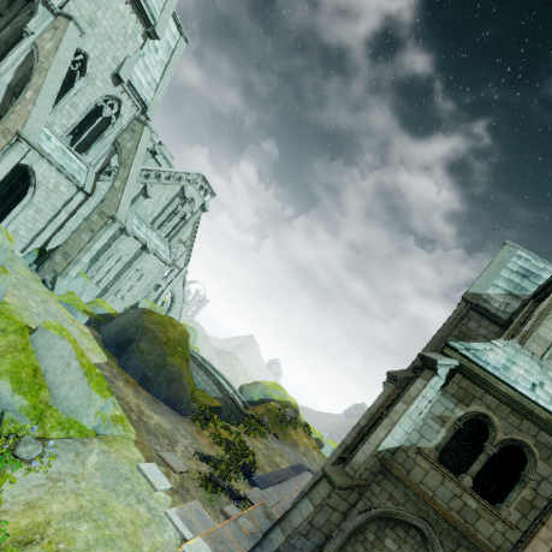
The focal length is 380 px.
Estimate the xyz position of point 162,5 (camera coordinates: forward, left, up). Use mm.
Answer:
(23293, 6843, 15958)

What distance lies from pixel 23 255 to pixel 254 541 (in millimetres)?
21240

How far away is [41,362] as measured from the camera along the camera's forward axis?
11.5 metres

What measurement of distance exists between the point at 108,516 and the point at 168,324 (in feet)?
46.2

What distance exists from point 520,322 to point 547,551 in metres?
9.08

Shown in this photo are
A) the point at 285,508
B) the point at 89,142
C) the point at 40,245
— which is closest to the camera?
the point at 285,508

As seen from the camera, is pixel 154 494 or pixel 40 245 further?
pixel 40 245

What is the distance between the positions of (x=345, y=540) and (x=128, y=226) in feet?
83.4

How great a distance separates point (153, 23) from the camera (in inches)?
897

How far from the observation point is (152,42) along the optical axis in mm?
24993

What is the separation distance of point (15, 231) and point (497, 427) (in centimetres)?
2544

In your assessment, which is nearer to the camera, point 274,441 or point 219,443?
point 219,443

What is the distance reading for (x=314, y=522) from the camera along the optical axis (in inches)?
388

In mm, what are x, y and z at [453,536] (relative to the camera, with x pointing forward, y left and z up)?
(9612, -4353, -6494)

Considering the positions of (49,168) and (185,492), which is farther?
(49,168)

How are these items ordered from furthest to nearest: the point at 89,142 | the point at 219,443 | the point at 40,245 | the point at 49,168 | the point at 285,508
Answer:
the point at 89,142 > the point at 40,245 > the point at 49,168 > the point at 219,443 > the point at 285,508

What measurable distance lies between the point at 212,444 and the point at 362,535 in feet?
33.9

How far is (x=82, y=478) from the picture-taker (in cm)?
886

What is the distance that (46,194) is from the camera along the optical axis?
73.9 feet

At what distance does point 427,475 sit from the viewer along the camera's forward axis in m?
10.3

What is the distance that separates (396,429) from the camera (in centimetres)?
1054

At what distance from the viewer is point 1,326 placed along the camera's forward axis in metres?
11.2

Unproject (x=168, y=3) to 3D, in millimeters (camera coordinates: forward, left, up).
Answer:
(23528, 6541, 16231)
